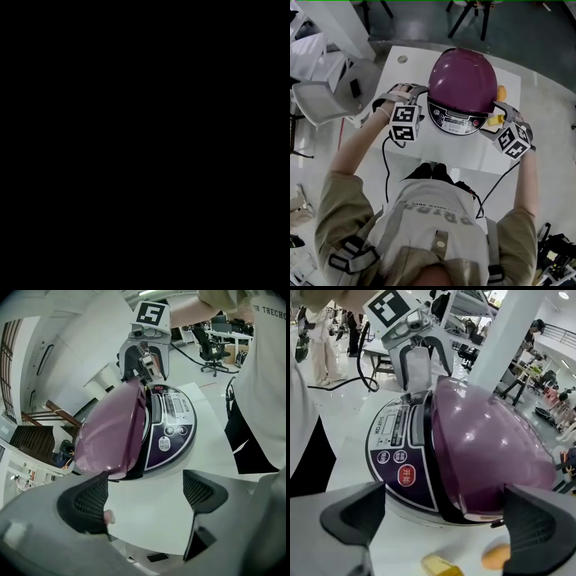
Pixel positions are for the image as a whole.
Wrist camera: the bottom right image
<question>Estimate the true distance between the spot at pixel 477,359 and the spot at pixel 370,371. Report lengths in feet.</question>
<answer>Approximately 6.6 ft.</answer>
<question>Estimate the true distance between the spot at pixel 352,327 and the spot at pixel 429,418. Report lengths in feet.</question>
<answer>Approximately 12.1 ft.</answer>
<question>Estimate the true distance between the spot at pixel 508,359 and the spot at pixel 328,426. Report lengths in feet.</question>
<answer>Approximately 6.7 ft.</answer>
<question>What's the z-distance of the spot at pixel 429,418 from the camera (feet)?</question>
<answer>Approximately 0.6 ft.</answer>
